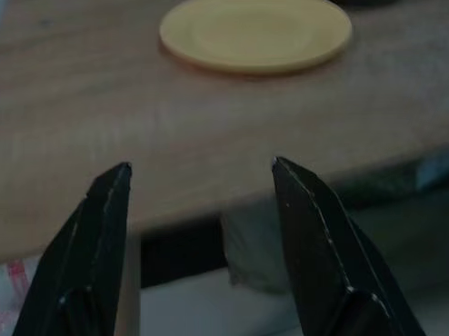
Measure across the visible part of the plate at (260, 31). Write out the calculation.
Actual span ≈ 20.9 cm
Edges: (160, 31), (351, 31)
Apparent span = 351 - 160 = 191 px
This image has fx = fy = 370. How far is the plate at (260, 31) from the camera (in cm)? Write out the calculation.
Distance = focal length × actual span / apparent span = 370 × 20.9 / 191 = 40.5 cm
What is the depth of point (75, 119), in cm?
33.7
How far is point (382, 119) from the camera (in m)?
0.306
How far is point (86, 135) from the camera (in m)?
0.318
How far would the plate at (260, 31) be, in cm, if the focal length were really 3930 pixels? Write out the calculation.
Distance = focal length × actual span / apparent span = 3930 × 20.9 / 191 = 430.0 cm
